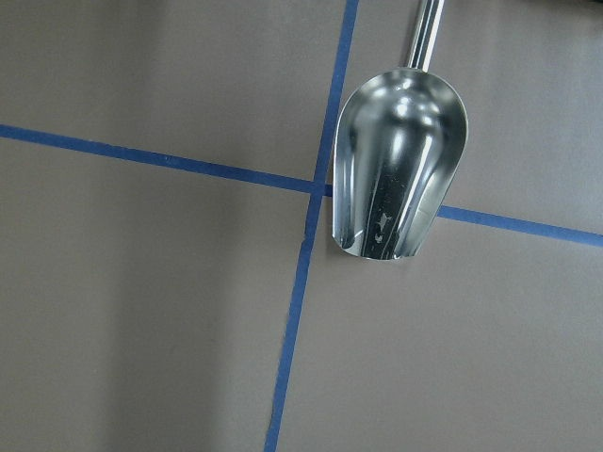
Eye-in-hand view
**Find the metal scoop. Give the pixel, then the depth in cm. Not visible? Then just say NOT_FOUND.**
(400, 179), 33.0 cm

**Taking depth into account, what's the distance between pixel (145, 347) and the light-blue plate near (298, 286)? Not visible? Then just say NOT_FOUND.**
NOT_FOUND

